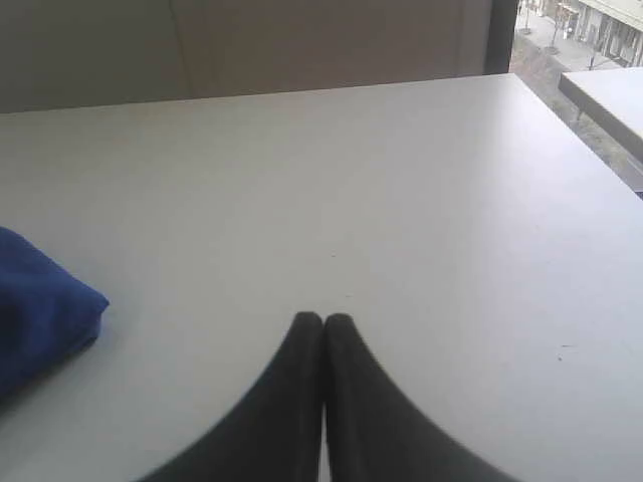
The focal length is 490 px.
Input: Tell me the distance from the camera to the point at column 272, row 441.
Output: 6.7 centimetres.
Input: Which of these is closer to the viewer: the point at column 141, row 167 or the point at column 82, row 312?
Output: The point at column 82, row 312.
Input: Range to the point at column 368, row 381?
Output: 8.6 centimetres.
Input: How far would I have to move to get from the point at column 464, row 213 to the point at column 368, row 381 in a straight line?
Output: 37.3 centimetres.
